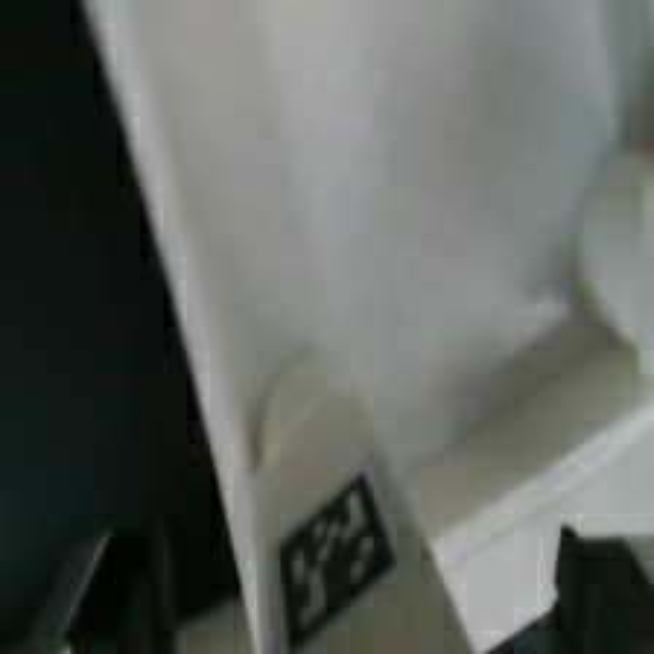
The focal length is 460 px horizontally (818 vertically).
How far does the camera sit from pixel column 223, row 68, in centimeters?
13.2 cm.
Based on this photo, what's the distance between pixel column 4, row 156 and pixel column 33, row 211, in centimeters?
1.1 cm.
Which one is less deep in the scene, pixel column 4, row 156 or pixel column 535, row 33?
Pixel column 4, row 156.
